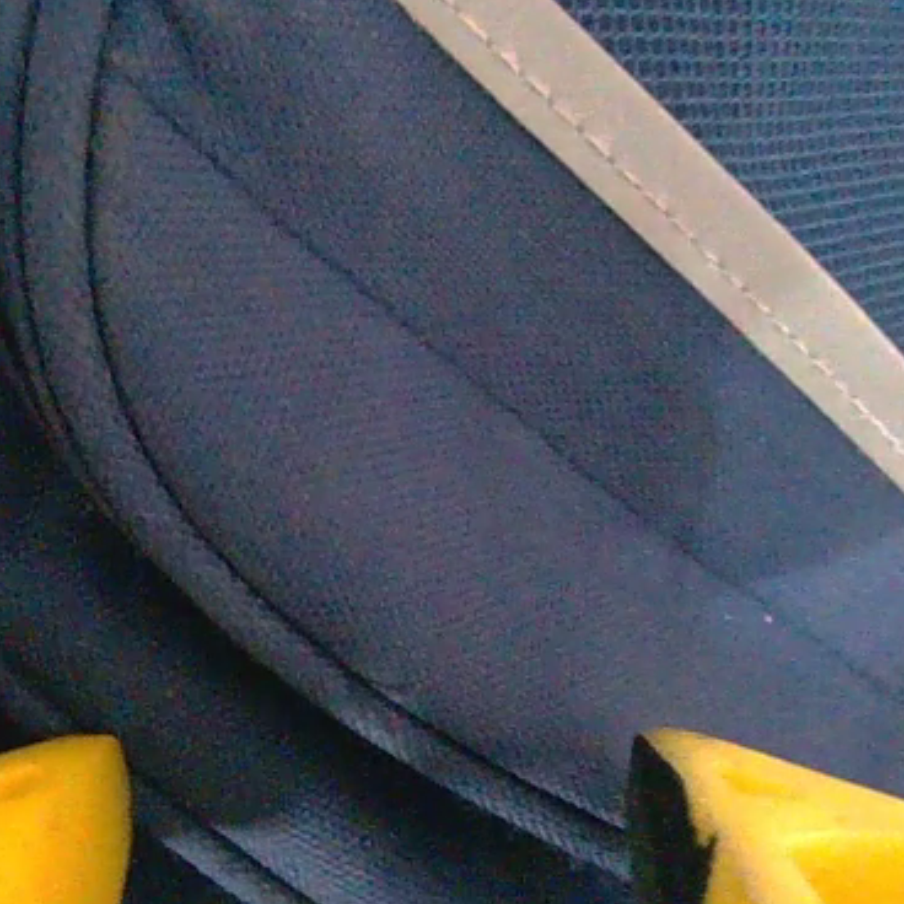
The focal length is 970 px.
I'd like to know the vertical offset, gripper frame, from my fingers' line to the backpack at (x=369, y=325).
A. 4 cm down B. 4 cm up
B
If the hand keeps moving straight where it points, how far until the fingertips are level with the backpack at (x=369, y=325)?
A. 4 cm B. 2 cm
B
